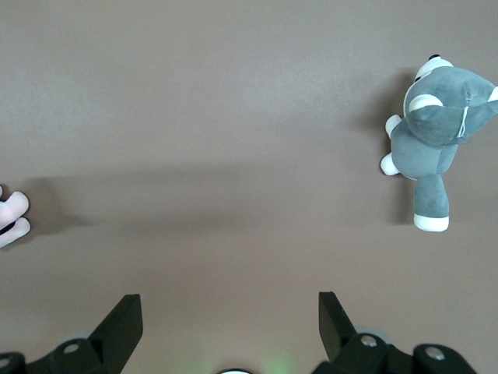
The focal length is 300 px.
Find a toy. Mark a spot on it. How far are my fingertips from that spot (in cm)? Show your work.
Where the fingertips would meet: at (230, 298), depth ≈ 16.4 cm
Toy: at (14, 226), depth ≈ 58.8 cm
Forward = object depth - fingertip depth = 58.8 - 16.4 = 42.4 cm
Right of the fingertips ≈ -45.5 cm
Down from the fingertips ≈ 1.5 cm
Straight-line distance = √(forward² + right² + down²) = √(42.4² + (-45.5)² + 1.5²) = 62.2 cm
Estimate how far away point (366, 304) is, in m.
0.644
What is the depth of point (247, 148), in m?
0.581
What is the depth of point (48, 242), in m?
0.630
